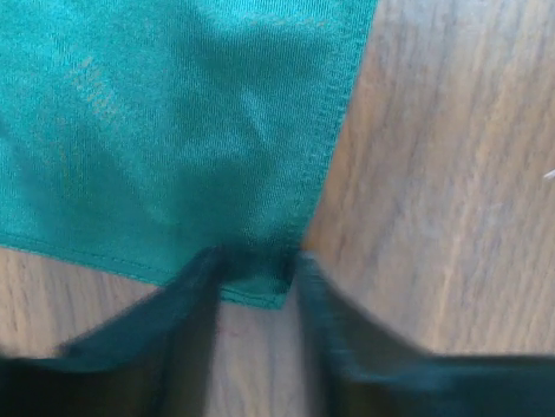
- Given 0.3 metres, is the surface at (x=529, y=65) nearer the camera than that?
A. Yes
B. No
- A.
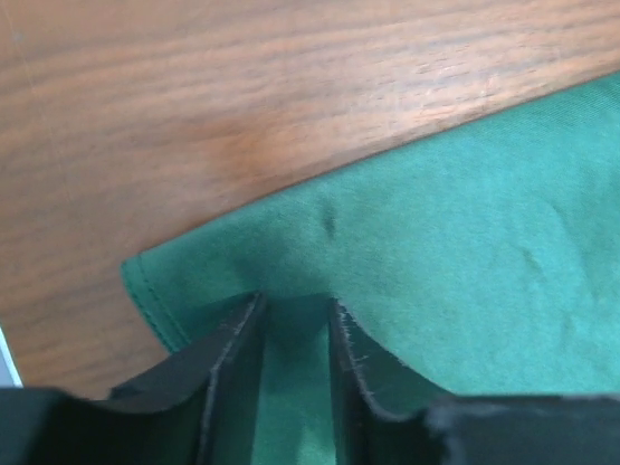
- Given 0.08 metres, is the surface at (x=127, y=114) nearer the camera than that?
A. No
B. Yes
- A.
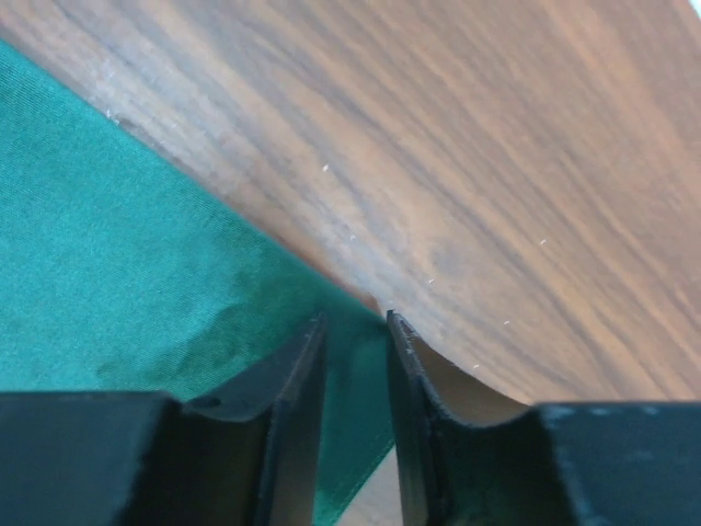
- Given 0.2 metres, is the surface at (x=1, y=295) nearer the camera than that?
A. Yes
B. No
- A.
